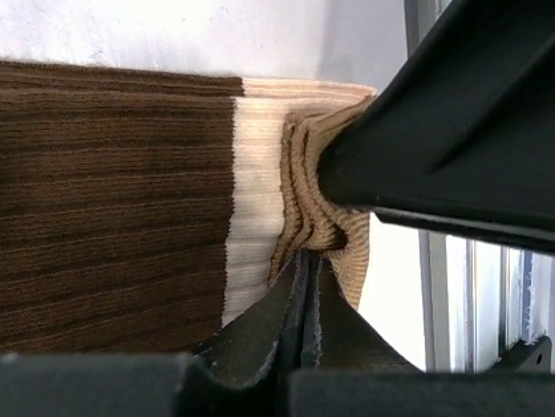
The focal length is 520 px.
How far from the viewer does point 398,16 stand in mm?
164

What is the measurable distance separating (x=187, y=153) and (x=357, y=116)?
0.154ft

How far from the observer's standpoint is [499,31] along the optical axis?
0.349 feet

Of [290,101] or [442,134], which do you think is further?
[290,101]

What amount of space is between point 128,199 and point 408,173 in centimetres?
6.2

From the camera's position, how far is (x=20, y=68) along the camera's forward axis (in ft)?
0.340

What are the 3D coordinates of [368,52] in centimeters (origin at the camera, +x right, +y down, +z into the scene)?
(2.8, -4.8, 15.9)

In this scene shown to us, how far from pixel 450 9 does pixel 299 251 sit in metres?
0.074

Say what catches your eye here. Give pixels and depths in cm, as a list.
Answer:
- beige sock (71, 202): 11.0 cm

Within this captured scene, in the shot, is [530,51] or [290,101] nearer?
[530,51]

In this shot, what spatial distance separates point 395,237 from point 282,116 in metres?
0.072

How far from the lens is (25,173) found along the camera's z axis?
0.341 ft

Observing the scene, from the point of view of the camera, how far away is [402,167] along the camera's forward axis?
0.385ft

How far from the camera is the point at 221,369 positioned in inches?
2.84

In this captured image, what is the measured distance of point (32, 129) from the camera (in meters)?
0.103

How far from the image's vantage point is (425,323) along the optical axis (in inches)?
8.34

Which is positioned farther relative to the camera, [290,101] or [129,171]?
[290,101]

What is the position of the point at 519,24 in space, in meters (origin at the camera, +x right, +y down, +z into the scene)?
(0.051, -0.039, 0.103)
